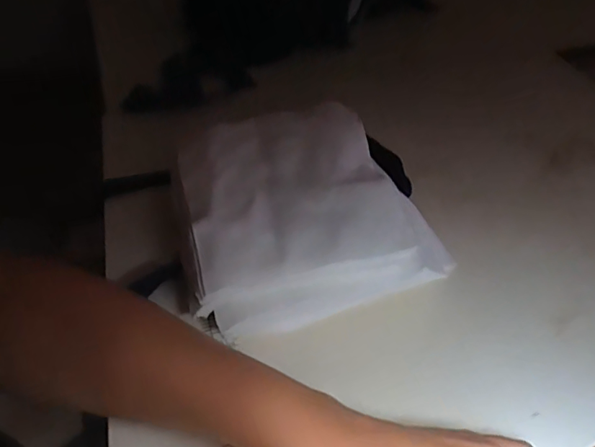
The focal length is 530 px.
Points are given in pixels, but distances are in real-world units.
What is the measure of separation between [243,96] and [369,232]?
336 mm

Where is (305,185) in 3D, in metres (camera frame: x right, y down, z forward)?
(0.006, -0.028, 0.383)

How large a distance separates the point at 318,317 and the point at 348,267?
0.05 m

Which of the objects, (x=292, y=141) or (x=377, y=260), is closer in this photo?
(x=377, y=260)

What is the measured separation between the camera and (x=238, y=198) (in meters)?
0.37

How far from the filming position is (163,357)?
26.0 cm

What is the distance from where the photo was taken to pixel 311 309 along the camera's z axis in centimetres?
35.2

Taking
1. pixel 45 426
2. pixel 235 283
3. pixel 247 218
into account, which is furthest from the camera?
pixel 45 426

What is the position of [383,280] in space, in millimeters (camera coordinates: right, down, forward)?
(57, 38, 351)

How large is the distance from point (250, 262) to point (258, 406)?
0.11 metres

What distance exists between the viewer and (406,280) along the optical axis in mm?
354

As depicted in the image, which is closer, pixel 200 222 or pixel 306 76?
pixel 200 222

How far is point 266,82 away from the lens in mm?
639

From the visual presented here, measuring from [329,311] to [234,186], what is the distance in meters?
0.11

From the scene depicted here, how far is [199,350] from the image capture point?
0.870ft

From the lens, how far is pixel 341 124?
0.43 m

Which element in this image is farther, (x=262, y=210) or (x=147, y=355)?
(x=262, y=210)

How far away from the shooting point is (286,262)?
1.098 ft

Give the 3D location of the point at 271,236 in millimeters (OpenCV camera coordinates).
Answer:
(-18, 8, 351)

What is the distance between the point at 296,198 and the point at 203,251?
0.08 m

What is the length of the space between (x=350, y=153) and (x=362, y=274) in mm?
108

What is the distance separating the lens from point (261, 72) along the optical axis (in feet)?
2.10

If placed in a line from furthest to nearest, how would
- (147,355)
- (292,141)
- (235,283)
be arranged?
(292,141), (235,283), (147,355)
